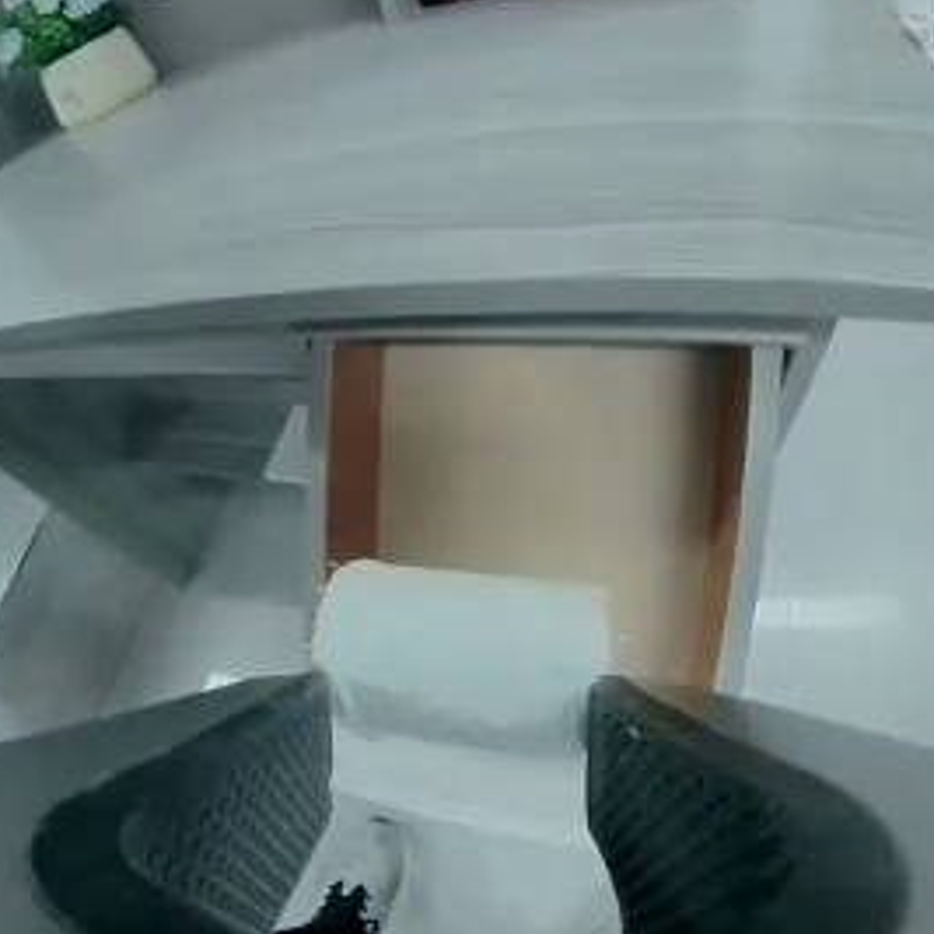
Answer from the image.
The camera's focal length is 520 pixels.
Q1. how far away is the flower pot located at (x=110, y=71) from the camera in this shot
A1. Somewhere near 16.7 in.

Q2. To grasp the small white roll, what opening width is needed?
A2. Close to 1.1 in.

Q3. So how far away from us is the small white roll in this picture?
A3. The small white roll sits about 3.2 in away.

